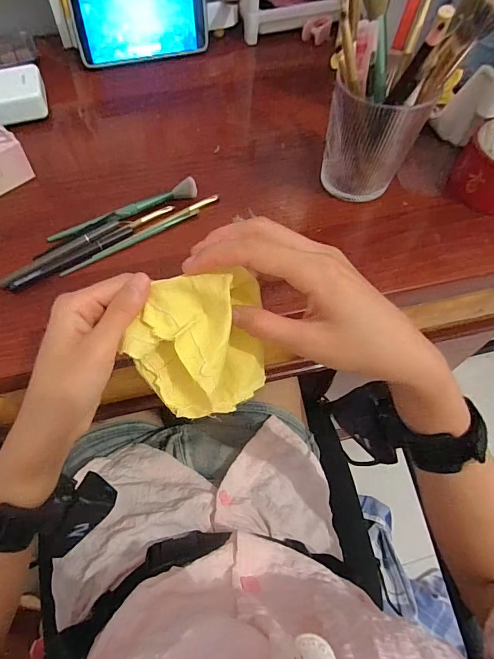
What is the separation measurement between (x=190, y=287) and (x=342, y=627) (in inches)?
9.41

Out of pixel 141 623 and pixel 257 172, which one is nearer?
pixel 141 623

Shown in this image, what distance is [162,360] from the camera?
10.31 inches

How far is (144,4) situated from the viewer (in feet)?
1.713

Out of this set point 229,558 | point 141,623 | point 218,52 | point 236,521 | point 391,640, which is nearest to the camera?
point 391,640

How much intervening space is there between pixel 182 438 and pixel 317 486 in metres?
0.178

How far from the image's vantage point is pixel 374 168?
415mm

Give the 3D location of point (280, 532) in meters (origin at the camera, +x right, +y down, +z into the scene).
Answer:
(0.033, 0.217, 0.394)

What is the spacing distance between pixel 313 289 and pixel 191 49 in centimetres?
49.7

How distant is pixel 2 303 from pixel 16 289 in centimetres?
1.9

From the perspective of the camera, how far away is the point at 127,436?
51.5cm

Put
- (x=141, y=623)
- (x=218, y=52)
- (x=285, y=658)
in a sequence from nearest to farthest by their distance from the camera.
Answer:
(x=285, y=658) < (x=141, y=623) < (x=218, y=52)

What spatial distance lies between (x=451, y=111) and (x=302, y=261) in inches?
13.73

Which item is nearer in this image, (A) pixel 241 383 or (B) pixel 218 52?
(A) pixel 241 383

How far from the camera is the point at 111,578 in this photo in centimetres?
35.4

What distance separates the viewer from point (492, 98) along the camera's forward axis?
0.426m

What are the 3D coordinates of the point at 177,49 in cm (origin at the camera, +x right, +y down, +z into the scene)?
(-9.9, -36.4, 55.9)

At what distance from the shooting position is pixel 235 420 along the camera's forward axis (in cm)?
52.7

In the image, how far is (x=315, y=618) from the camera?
257 millimetres

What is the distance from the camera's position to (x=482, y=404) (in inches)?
47.67

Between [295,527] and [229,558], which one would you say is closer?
[229,558]

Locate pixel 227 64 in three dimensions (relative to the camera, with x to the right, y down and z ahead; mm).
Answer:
(-35, -373, 612)

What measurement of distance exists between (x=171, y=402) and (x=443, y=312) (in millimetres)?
359
